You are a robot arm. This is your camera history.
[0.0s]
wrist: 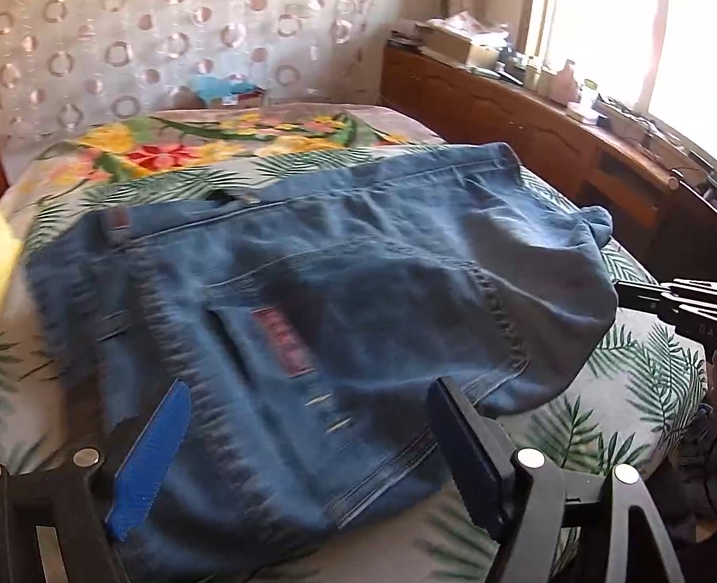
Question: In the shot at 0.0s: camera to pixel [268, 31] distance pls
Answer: It's 1.61m away.

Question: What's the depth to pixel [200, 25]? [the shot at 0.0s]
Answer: 1.42m.

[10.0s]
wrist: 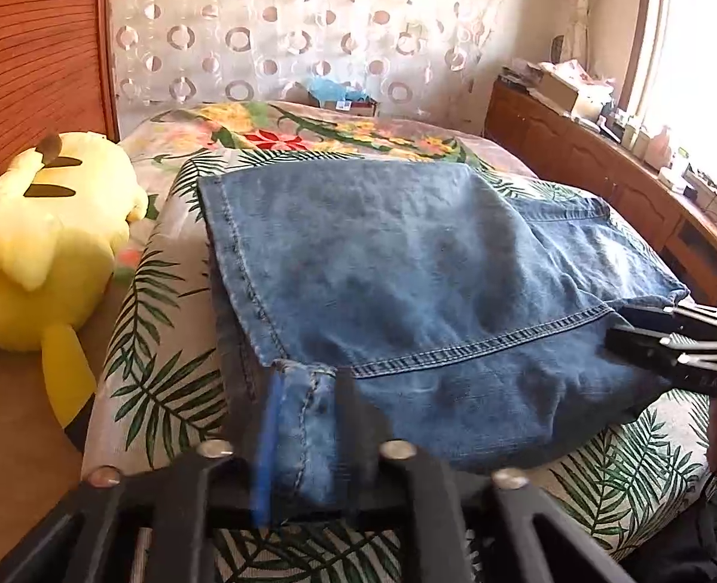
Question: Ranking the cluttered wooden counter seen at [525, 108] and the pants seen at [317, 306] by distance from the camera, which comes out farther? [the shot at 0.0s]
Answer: Farther: the cluttered wooden counter

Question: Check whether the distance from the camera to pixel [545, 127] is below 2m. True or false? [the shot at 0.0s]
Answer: true

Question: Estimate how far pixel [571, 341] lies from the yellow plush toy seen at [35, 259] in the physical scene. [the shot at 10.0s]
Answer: 0.51m or so.

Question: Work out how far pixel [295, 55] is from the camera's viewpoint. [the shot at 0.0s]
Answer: Maybe 1.76m.

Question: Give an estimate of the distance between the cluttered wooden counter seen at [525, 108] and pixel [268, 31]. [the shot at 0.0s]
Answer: roughly 1.38m

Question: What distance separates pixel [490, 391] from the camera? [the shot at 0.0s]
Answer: Approximately 0.18m.

